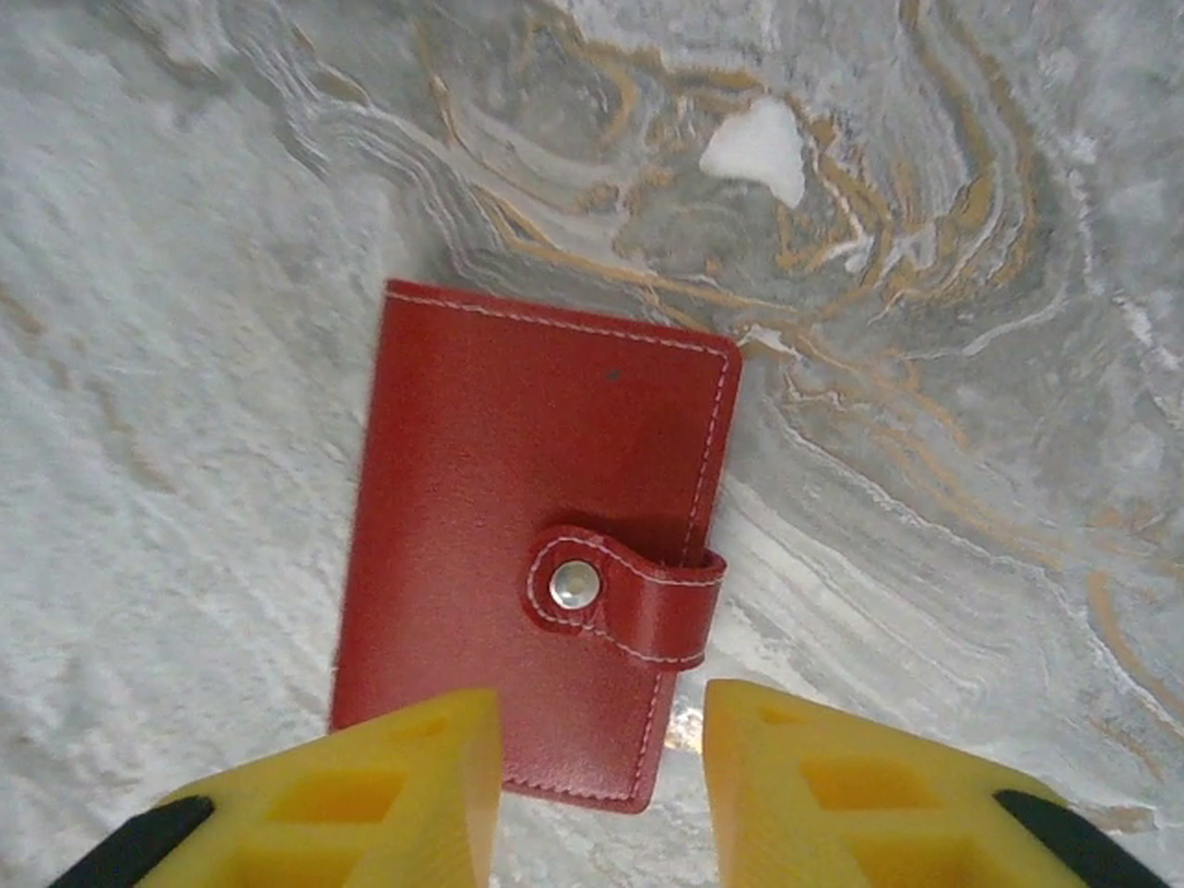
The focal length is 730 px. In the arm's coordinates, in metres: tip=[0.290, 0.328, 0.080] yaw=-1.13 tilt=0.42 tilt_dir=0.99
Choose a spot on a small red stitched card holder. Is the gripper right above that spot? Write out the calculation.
Small red stitched card holder: pixel (531, 563)
Spot straight below the gripper: (654, 611)
Error right in the image ≈ -0.025 m
Error up in the image ≈ 0.008 m
Image right, in the arm's axes = (cos(yaw), sin(yaw)) = (cos(-1.13), sin(-1.13)) = (0.427, -0.904)
Image up, in the arm's axes = (-sin(yaw), cos(yaw)) = (0.904, 0.427)
Move = error right * image right + error up * image up = -0.025 * (0.427, -0.904) + 0.008 * (0.904, 0.427) = (-0.003, 0.026) m
Target = tip + move = (0.290, 0.328) + (-0.003, 0.026) = (0.287, 0.354) m
Distance to move = sqrt((-0.003)^2 + 0.026^2) = 0.026 m
Lined up (within 0.02 m)? 0.026 >= 0.02, so no
